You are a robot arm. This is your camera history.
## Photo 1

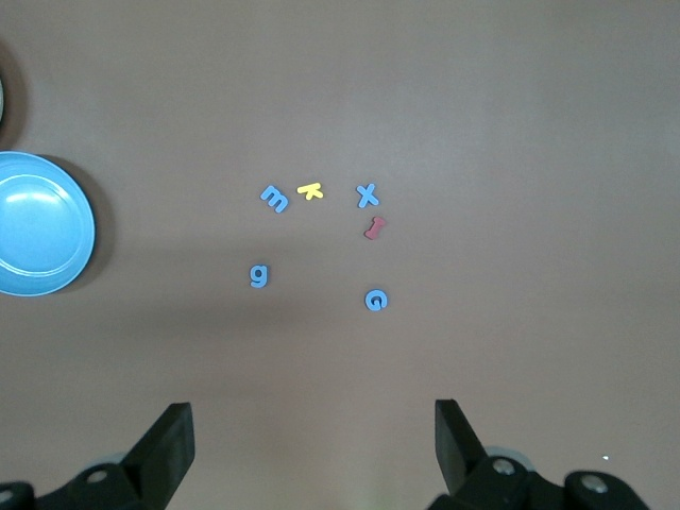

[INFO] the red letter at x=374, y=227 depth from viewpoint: 23.4 in.
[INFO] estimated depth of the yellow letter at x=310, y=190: 23.0 in.
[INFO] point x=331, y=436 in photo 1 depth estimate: 25.6 in.
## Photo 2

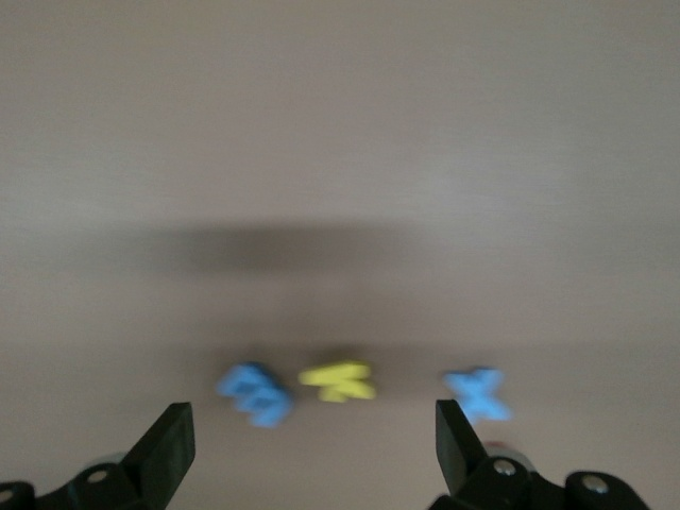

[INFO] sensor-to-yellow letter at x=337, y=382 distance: 9.6 in.
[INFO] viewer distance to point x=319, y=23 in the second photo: 9.1 in.
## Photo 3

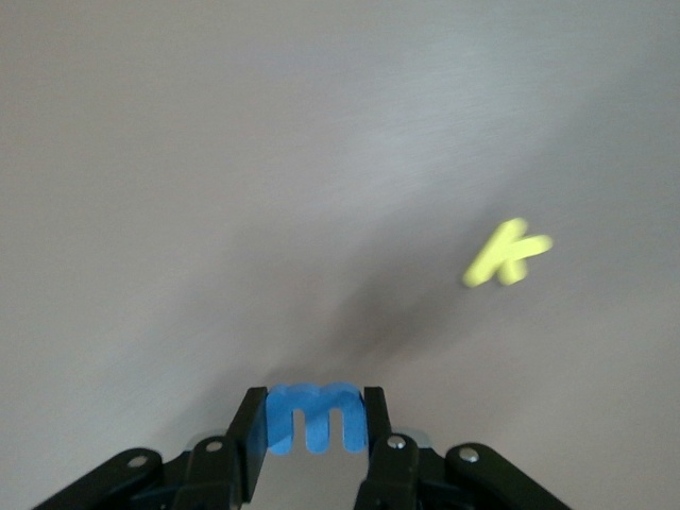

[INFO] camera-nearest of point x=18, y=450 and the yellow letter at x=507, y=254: The yellow letter at x=507, y=254.
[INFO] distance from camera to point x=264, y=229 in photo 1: 23.4 in.
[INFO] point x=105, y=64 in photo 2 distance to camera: 9.5 in.
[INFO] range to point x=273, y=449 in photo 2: 10.1 in.
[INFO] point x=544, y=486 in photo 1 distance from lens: 4.1 in.
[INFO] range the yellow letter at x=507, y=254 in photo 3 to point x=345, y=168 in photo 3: 3.1 in.
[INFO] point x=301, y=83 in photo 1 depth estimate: 22.2 in.
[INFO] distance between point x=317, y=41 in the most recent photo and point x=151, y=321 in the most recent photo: 5.9 in.
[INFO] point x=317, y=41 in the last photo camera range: 7.0 in.
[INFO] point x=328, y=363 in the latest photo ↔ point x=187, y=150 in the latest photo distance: 4.6 in.
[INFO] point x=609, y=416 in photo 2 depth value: 9.4 in.
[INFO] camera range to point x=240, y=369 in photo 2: 9.8 in.
